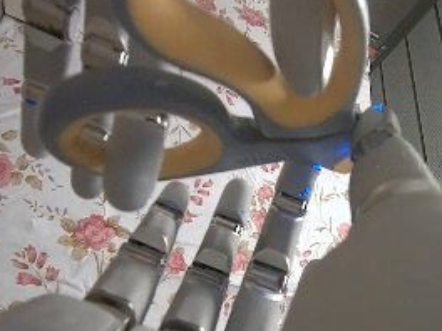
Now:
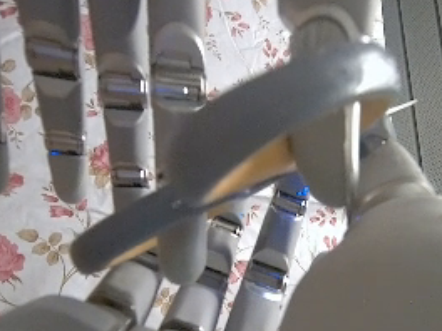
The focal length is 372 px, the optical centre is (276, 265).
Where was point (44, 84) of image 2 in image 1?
moved
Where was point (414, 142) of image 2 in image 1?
hidden
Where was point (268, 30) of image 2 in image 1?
hidden
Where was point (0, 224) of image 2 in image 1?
out of view
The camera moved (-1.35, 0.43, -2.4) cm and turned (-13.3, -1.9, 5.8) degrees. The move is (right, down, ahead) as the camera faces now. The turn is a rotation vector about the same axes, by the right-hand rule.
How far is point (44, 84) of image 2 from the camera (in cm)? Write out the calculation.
In image 1: it moved, so can't triangulate
Depth ≈ 13.6 cm
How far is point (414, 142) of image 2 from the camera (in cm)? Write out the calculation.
In image 1: hidden, so can't triangulate
Depth ≈ 165.8 cm
